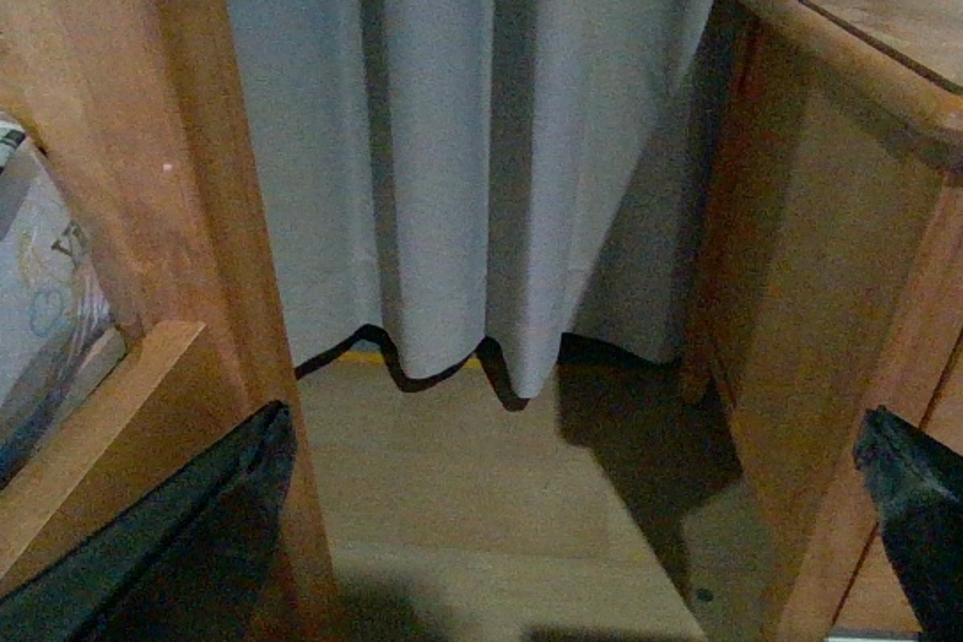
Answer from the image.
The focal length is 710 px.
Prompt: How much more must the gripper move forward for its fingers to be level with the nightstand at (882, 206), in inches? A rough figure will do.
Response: 11 in

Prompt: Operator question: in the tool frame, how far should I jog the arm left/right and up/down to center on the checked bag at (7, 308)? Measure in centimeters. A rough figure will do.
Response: 19 cm left, then 7 cm down

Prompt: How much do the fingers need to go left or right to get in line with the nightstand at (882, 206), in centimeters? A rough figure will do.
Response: 19 cm right

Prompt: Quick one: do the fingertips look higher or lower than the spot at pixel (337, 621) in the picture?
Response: higher

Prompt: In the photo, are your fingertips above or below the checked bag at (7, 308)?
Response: below

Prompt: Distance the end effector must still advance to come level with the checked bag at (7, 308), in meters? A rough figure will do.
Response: 0.14 m

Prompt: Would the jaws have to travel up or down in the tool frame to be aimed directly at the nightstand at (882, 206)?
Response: down

